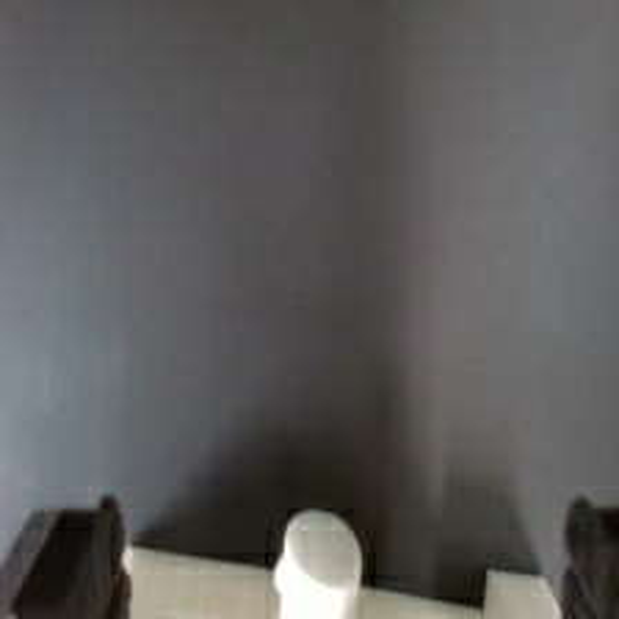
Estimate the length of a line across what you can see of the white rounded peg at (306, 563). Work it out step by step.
Real size ≈ 2.2 cm
Edge pixels: (277, 563), (360, 563)
Apparent size = 360 - 277 = 83 px
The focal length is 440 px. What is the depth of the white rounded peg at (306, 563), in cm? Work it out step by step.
Depth = focal length * real size / apparent size = 440 * 2.2 / 83 = 11.7 cm
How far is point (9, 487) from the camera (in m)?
0.140
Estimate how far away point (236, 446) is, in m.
0.141
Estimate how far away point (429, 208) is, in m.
0.132
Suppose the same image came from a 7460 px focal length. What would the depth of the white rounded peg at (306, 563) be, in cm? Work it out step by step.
Depth = focal length * real size / apparent size = 7460 * 2.2 / 83 = 197.7 cm
